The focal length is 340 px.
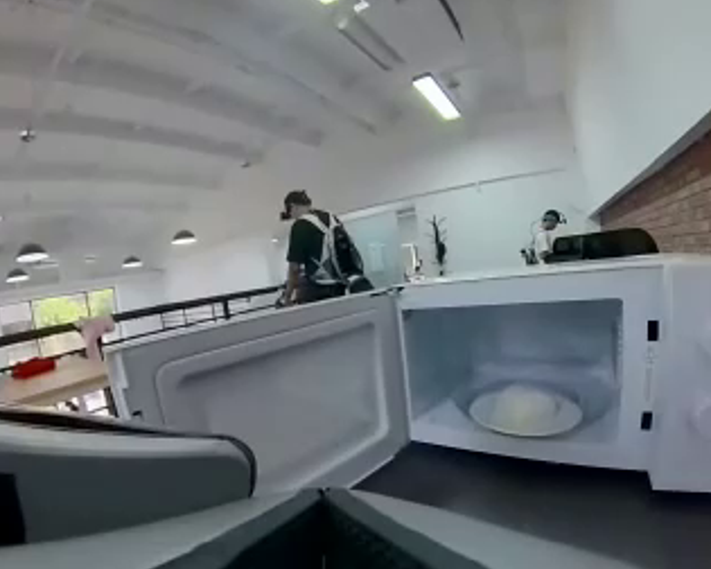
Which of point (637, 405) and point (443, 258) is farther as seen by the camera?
point (443, 258)

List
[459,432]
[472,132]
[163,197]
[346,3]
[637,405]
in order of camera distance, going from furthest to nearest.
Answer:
1. [163,197]
2. [472,132]
3. [346,3]
4. [459,432]
5. [637,405]

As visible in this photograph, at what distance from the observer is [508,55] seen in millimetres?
3097

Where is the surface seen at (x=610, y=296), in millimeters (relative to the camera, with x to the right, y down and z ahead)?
(278, 8, 329)

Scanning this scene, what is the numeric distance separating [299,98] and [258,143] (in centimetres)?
121.9

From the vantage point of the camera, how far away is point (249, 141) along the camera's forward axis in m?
4.91

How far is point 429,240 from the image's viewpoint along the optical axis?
16.537 ft

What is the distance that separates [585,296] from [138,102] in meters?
4.48

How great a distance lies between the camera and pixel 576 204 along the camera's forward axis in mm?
3962

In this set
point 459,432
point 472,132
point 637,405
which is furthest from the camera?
point 472,132

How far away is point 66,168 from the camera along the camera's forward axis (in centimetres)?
359.6

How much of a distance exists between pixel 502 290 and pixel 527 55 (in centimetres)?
394.5

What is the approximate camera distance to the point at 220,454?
0.241 feet

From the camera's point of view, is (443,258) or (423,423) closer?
(423,423)

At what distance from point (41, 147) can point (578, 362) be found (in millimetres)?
5171

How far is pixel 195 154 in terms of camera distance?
4.59 meters

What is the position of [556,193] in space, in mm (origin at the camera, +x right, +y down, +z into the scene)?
(2583, -1206, 4089)

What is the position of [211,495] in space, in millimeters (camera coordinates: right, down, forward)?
(-35, 52, 70)

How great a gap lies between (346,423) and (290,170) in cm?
556.1

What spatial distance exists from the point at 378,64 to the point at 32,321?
569.7 cm

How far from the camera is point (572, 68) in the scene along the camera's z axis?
110.96 inches

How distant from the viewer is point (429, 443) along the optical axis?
1.577 feet

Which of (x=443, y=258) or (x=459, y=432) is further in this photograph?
(x=443, y=258)
